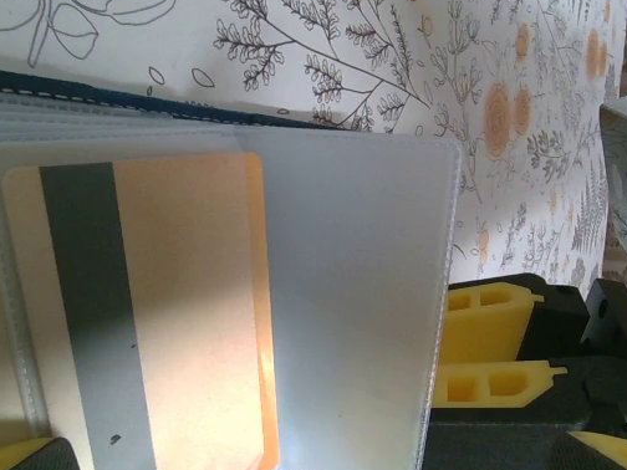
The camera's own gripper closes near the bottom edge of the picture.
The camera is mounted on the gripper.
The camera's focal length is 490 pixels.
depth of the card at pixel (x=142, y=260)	10.0 centimetres
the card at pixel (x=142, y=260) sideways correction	left 3.4 centimetres
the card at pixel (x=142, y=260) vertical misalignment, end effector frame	up 3.2 centimetres
